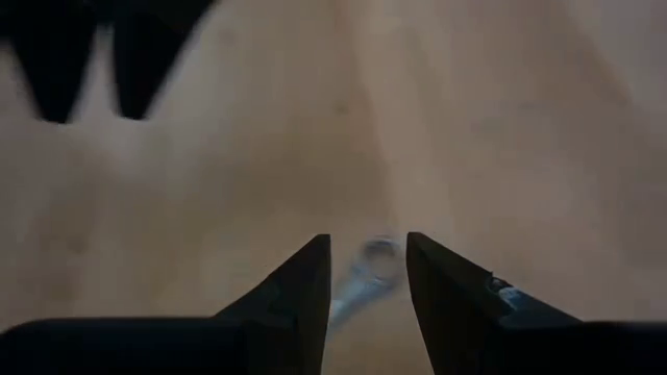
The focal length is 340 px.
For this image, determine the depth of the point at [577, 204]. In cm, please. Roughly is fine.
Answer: 15 centimeters
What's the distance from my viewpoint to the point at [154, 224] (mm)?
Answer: 189 millimeters
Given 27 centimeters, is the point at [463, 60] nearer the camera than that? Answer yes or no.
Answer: yes
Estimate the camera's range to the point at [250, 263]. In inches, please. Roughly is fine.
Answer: 7 inches
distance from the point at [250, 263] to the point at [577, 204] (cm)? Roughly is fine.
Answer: 16 centimeters
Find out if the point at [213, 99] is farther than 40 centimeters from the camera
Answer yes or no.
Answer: no
